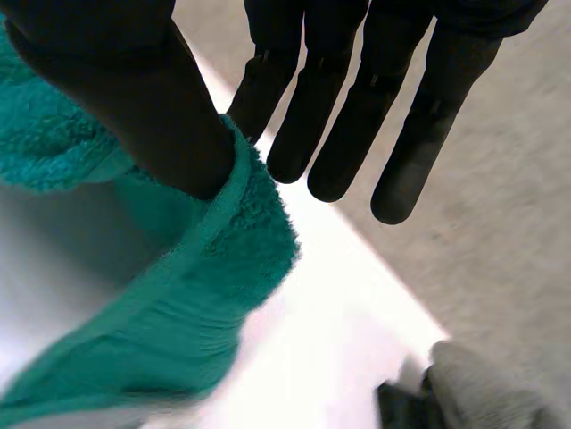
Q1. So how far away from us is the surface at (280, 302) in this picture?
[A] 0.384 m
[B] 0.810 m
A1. A

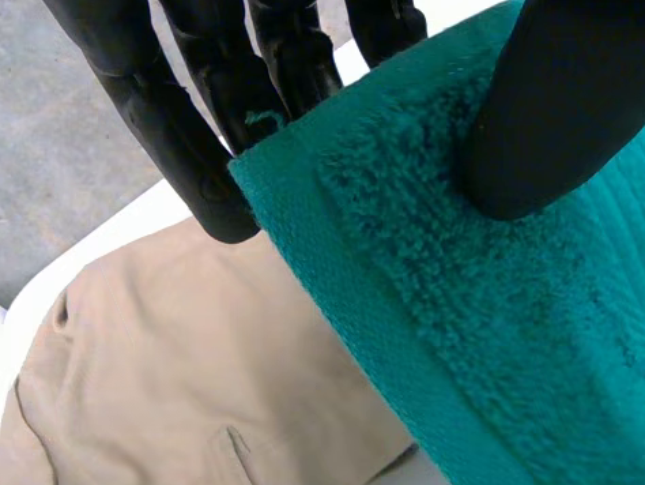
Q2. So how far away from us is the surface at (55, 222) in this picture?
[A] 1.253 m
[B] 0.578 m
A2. B

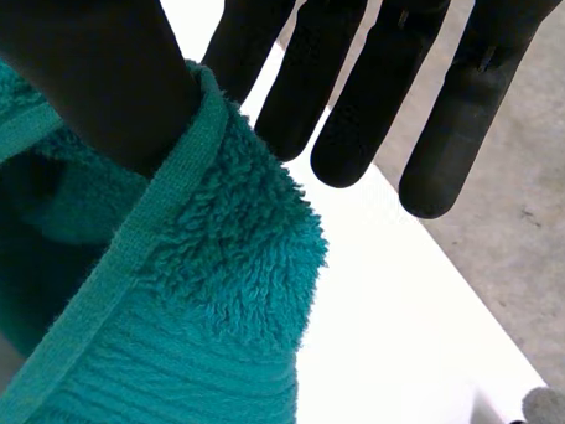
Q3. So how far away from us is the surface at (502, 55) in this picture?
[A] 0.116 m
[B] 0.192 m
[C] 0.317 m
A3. A

